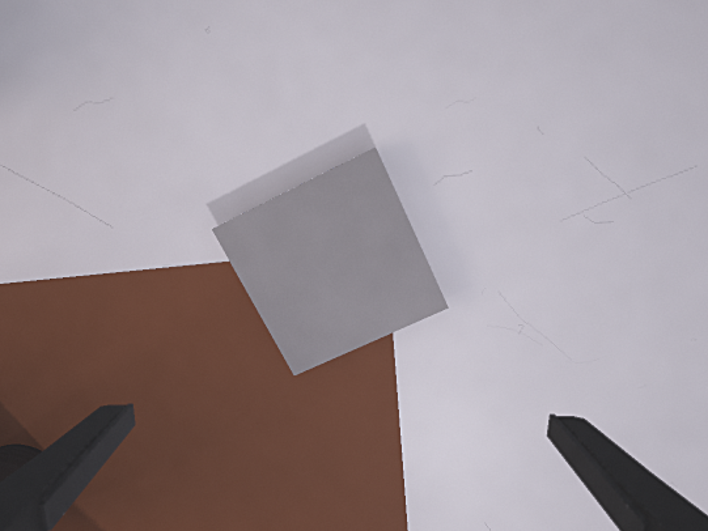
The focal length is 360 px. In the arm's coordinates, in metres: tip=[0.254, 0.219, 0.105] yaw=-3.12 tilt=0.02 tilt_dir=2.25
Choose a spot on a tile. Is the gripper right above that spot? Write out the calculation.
Tile: at (333, 263)
Going straight down, the gripper lands at: (336, 277)
Gap right in the image ≈ -0.002 m
Gap up in the image ≈ 0.007 m
Image right, in the arm's axes = (cos(yaw), sin(yaw)) = (cos(-3.12), sin(-3.12)) = (-1.000, -0.022)
Image up, in the arm's axes = (-sin(yaw), cos(yaw)) = (0.022, -1.000)
Move = gap right · image right + gap up · image up = -0.002 · (-1.000, -0.022) + 0.007 · (0.022, -1.000) = (0.002, -0.007) m
Target = tip + move = (0.254, 0.219) + (0.002, -0.007) = (0.256, 0.212) m
Distance to move = √(0.002² + (-0.007)²) = 0.007 m
Lined up (within 0.02 m)? 0.007 < 0.02, so yes
